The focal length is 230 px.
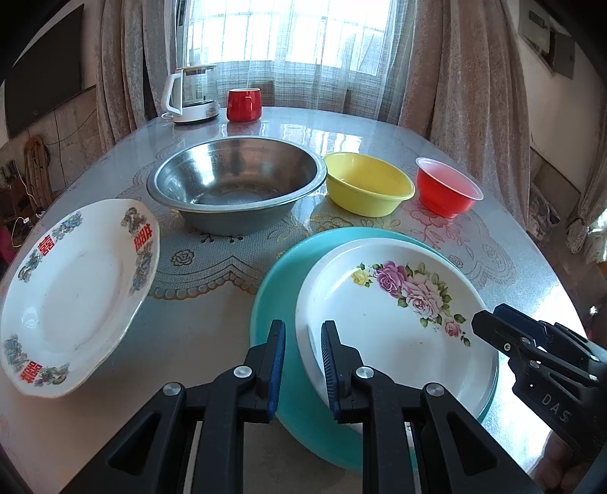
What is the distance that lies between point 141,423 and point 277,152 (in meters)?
0.272

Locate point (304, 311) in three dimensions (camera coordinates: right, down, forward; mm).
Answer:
(1, 25, 126)

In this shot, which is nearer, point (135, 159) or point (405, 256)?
point (405, 256)

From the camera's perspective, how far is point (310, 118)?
57.1cm

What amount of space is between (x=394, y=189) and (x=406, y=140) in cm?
44.8

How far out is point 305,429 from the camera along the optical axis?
0.099 metres

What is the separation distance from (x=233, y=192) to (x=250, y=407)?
236mm

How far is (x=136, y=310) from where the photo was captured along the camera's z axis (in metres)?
0.106

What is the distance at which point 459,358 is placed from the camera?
0.437 feet

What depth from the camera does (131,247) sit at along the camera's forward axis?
0.153 m

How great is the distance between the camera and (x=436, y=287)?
169 millimetres

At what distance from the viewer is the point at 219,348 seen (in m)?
0.137

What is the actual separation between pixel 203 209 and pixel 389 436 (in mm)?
157

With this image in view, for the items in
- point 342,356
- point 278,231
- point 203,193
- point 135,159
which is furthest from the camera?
point 135,159

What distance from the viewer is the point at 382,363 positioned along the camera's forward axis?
135mm

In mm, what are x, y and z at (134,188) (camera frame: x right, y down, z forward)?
(-238, -110, 256)

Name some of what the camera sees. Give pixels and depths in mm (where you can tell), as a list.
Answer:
- larger teal plate (277,281): 161 mm
- red bowl (448,190): 241 mm
- white rose-patterned plate (395,312): 161 mm
- kettle (194,95): 738 mm
- yellow bowl (368,186)
- steel bowl (237,182): 255 mm

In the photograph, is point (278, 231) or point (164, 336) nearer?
point (164, 336)
